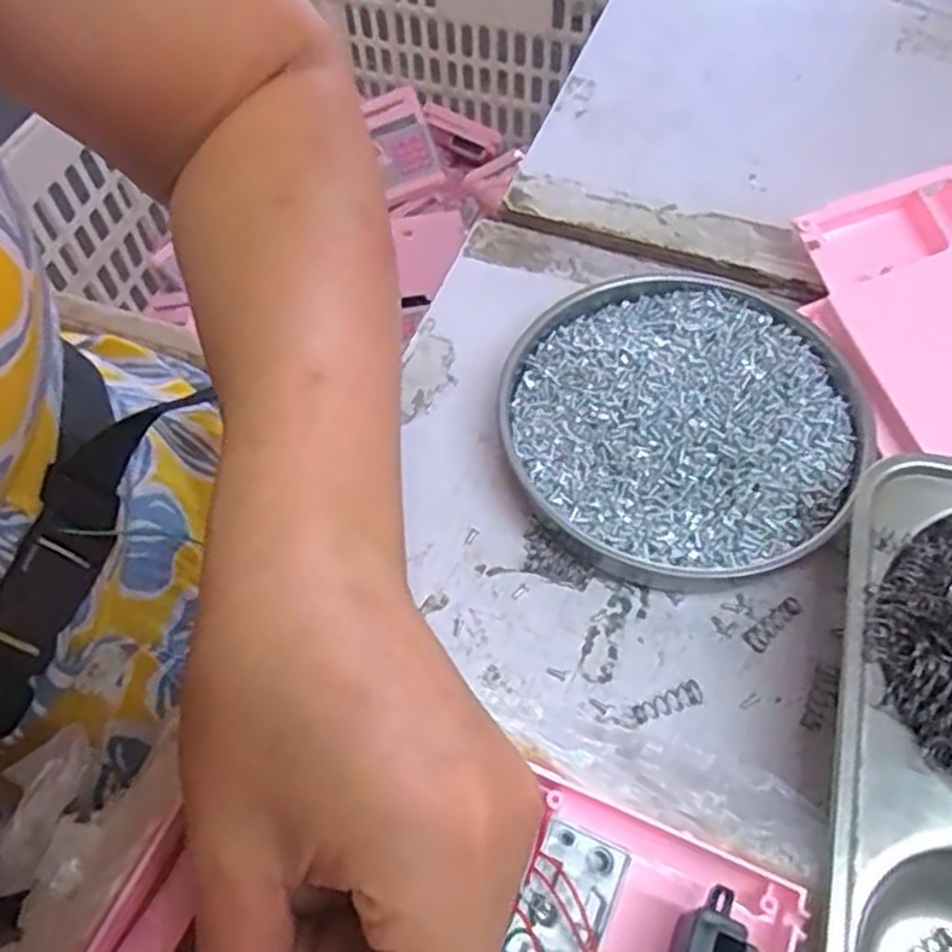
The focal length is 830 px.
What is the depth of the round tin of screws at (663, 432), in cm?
32.3
